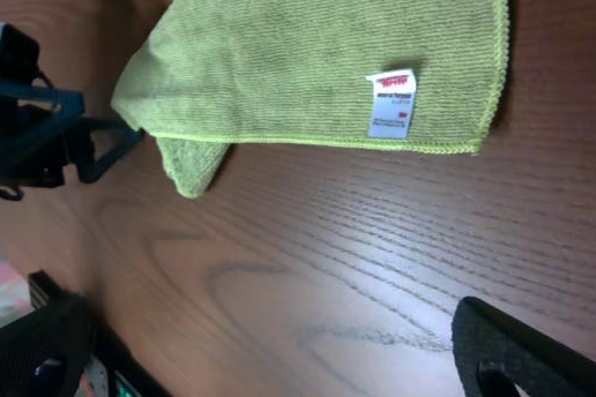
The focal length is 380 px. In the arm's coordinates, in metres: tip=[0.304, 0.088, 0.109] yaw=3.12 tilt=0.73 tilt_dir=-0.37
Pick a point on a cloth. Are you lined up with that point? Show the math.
Cloth: pixel (252, 64)
Going straight down, the gripper lands at: (426, 221)
Error right in the image ≈ -0.110 m
Error up in the image ≈ 0.083 m
Image right, in the arm's axes = (cos(yaw), sin(yaw)) = (cos(3.12), sin(3.12)) = (-1.000, 0.022)
Image up, in the arm's axes = (-sin(yaw), cos(yaw)) = (-0.022, -1.000)
Move = error right × image right + error up × image up = -0.110 × (-1.000, 0.022) + 0.083 × (-0.022, -1.000) = (0.108, -0.085) m
Goal = tip + move = (0.304, 0.088) + (0.108, -0.085) = (0.412, 0.003) m
Length of the move = √(0.108² + (-0.085)²) = 0.137 m
Lined up (within 0.02 m)? 0.137 ≥ 0.02, so no
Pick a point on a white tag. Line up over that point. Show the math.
White tag: pixel (395, 84)
Going straight down, the gripper lands at: (426, 221)
Error right in the image ≈ -0.017 m
Error up in the image ≈ 0.067 m
Image right, in the arm's axes = (cos(yaw), sin(yaw)) = (cos(3.12), sin(3.12)) = (-1.000, 0.022)
Image up, in the arm's axes = (-sin(yaw), cos(yaw)) = (-0.022, -1.000)
Move = error right × image right + error up × image up = -0.017 × (-1.000, 0.022) + 0.067 × (-0.022, -1.000) = (0.016, -0.067) m
Goal = tip + move = (0.304, 0.088) + (0.016, -0.067) = (0.320, 0.021) m
Length of the move = √(0.016² + (-0.067)²) = 0.069 m
Lined up to begin with (within 0.02 m)? 0.069 ≥ 0.02, so no
